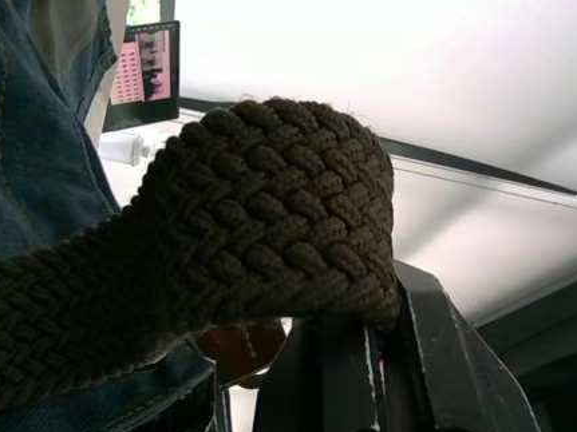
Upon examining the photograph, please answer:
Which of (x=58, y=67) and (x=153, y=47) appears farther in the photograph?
(x=153, y=47)

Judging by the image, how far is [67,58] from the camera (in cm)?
38.3

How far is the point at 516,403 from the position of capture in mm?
64

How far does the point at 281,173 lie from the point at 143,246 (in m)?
0.024

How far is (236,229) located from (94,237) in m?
0.030

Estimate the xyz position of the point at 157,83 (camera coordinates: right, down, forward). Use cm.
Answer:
(-24.4, -24.7, 101.8)

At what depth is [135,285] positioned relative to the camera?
8.3cm

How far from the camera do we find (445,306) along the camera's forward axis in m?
0.072

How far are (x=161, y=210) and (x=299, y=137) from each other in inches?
0.88

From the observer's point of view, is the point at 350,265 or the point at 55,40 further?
the point at 55,40

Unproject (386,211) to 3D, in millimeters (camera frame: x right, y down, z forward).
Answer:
(15, -1, 80)

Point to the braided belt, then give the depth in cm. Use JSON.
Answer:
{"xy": [220, 245], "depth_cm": 7.1}

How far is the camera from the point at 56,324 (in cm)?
8.4

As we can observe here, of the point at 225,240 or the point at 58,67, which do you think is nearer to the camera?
the point at 225,240

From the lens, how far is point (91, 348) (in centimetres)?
8.5

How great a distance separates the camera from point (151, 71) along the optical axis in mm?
995

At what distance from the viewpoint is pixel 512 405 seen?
0.063m
